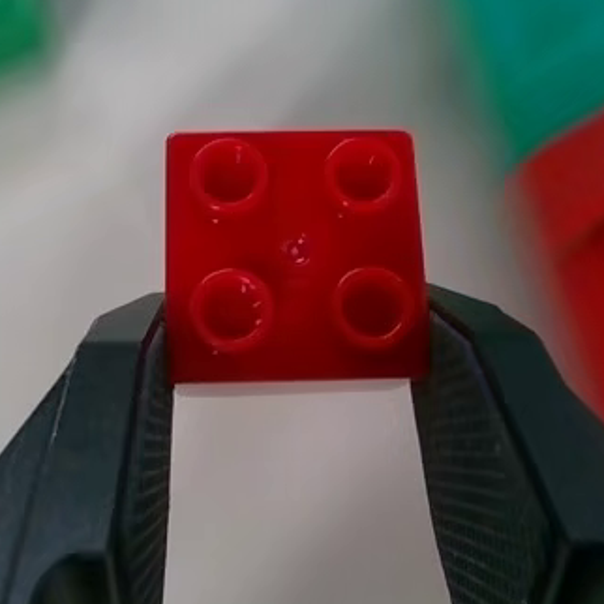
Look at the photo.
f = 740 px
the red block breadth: 0.032 m
